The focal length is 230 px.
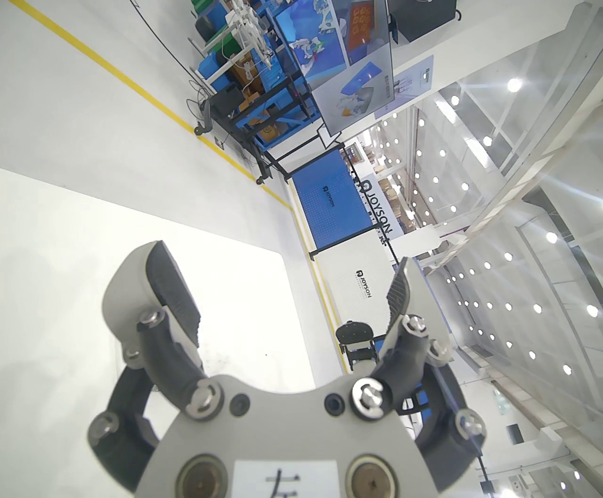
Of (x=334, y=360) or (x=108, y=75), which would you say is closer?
(x=108, y=75)

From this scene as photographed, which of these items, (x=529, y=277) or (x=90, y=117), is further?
(x=529, y=277)

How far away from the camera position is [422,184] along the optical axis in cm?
684.0

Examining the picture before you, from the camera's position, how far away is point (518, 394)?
5036mm

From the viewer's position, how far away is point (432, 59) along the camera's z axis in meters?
2.652

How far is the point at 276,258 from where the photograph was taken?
0.853 meters

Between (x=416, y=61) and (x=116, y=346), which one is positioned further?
(x=416, y=61)

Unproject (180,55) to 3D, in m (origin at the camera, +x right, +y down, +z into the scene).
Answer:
(-1.204, -2.071, 2.275)

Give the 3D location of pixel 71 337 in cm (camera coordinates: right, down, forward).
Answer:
(-27.0, 10.7, 25.6)

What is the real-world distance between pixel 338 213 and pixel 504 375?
671.0 cm

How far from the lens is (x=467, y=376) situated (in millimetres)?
5936

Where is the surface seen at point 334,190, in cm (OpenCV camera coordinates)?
(65.6, -93.1, 358.8)

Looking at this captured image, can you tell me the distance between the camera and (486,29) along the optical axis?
93.31 inches

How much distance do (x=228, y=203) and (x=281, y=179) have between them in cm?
186.6

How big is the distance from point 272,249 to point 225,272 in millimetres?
1954

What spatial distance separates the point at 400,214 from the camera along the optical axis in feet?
23.208

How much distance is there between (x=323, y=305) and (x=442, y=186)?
5746 mm

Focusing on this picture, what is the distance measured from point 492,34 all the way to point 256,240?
384.8cm

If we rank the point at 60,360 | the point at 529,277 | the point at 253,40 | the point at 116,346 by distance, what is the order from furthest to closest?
the point at 529,277 → the point at 253,40 → the point at 116,346 → the point at 60,360

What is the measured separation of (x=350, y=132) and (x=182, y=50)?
95.80 inches

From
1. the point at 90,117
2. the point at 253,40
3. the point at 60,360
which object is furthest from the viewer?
the point at 253,40

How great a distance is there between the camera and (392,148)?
22.340 feet

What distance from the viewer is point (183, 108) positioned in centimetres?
196.0
